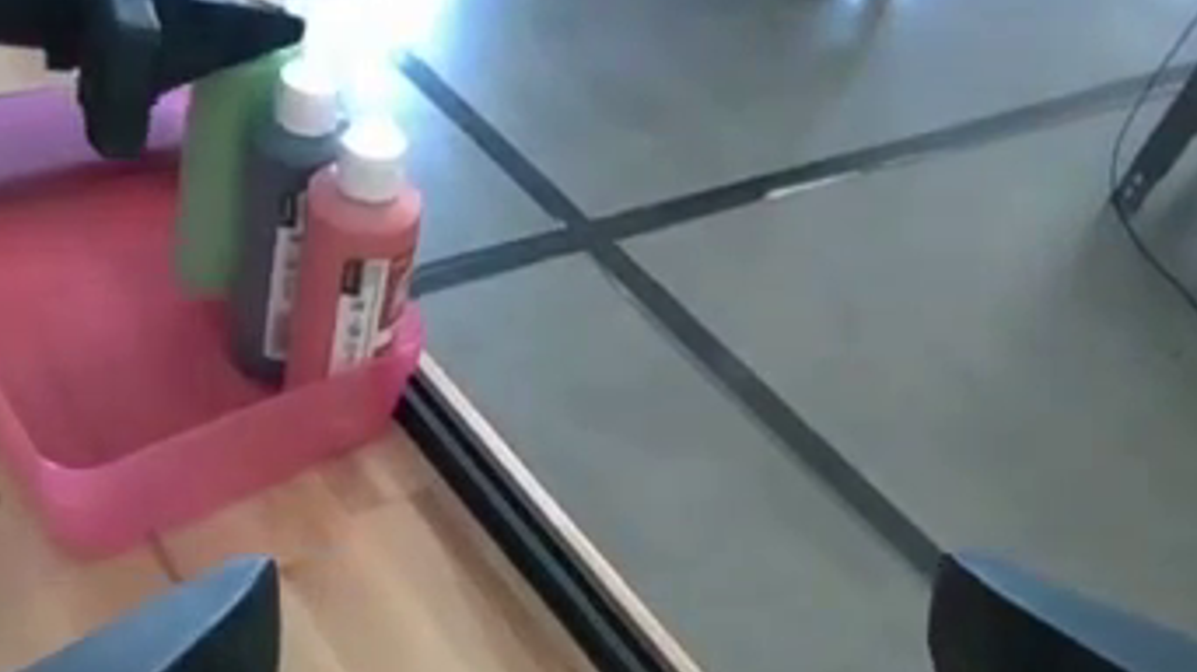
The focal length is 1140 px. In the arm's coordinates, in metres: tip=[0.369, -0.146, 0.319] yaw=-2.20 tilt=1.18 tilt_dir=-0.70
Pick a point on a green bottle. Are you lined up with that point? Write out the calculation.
Green bottle: at (232, 176)
Where the gripper would land if lowered vertically: below the picture
Error right in the picture ≈ -0.112 m
Error up in the picture ≈ 0.383 m
Picture right, in the arm's axes = (cos(yaw), sin(yaw)) = (cos(-2.20), sin(-2.20)) = (-0.589, -0.808)
Picture up, in the arm's axes = (-sin(yaw), cos(yaw)) = (0.808, -0.589)
Move = error right * picture right + error up * picture up = -0.112 * (-0.589, -0.808) + 0.383 * (0.808, -0.589) = (0.375, -0.135) m
New position = tip + move = (0.369, -0.146) + (0.375, -0.135) = (0.744, -0.281) m
Distance to move = sqrt(0.375^2 + (-0.135)^2) = 0.399 m
Lined up (within 0.02 m)? 0.399 >= 0.02, so no
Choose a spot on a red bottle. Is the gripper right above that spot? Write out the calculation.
Red bottle: at (362, 271)
Where the gripper would land if lowered vertically: below the picture
Error right in the picture ≈ -0.047 m
Error up in the picture ≈ 0.322 m
Picture right, in the arm's axes = (cos(yaw), sin(yaw)) = (cos(-2.20), sin(-2.20)) = (-0.589, -0.808)
Picture up, in the arm's axes = (-sin(yaw), cos(yaw)) = (0.808, -0.589)
Move = error right * picture right + error up * picture up = -0.047 * (-0.589, -0.808) + 0.322 * (0.808, -0.589) = (0.288, -0.152) m
New position = tip + move = (0.369, -0.146) + (0.288, -0.152) = (0.657, -0.298) m
Distance to move = sqrt(0.288^2 + (-0.152)^2) = 0.326 m
Lined up (within 0.02 m)? 0.326 >= 0.02, so no
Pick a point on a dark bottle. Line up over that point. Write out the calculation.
Dark bottle: at (288, 271)
Where the gripper would land if lowered vertically: below the picture
Error right in the picture ≈ -0.081 m
Error up in the picture ≈ 0.352 m
Picture right, in the arm's axes = (cos(yaw), sin(yaw)) = (cos(-2.20), sin(-2.20)) = (-0.589, -0.808)
Picture up, in the arm's axes = (-sin(yaw), cos(yaw)) = (0.808, -0.589)
Move = error right * picture right + error up * picture up = -0.081 * (-0.589, -0.808) + 0.352 * (0.808, -0.589) = (0.332, -0.142) m
New position = tip + move = (0.369, -0.146) + (0.332, -0.142) = (0.701, -0.288) m
Distance to move = sqrt(0.332^2 + (-0.142)^2) = 0.361 m
Lined up before the move (within 0.02 m)? 0.361 >= 0.02, so no
